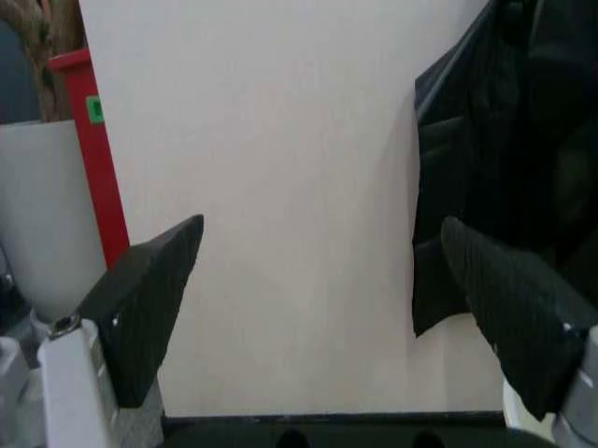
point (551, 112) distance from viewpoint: 39 centimeters
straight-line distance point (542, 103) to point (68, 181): 90 centimeters
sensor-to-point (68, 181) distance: 70 centimeters
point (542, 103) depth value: 39 centimeters
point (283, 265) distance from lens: 50 centimeters
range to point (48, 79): 76 centimeters
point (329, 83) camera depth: 43 centimeters
